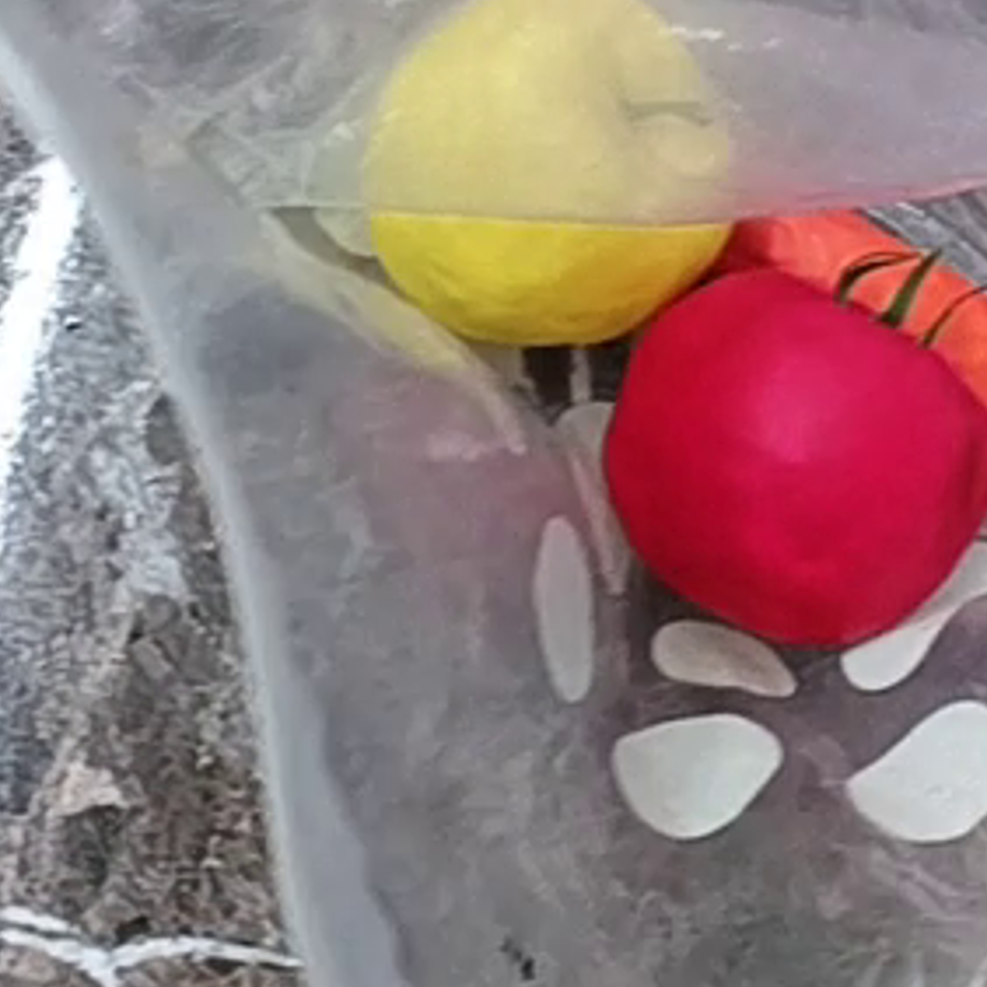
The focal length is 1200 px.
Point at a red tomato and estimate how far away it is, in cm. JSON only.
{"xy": [806, 463], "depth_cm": 20.9}
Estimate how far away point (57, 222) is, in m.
0.278
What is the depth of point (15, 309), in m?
0.272
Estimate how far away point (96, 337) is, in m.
0.273
